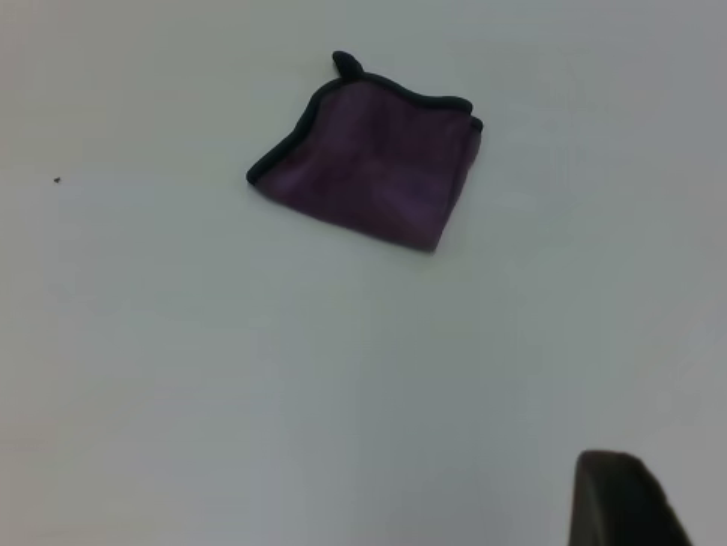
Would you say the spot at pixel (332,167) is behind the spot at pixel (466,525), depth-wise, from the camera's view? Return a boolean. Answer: True
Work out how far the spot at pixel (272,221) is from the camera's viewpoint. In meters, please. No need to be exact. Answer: 0.57 m.
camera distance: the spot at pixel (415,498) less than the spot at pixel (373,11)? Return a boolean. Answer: True
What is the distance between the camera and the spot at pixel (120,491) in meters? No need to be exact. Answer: 0.48 m.
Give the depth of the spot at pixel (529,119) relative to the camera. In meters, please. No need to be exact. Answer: 0.63 m.
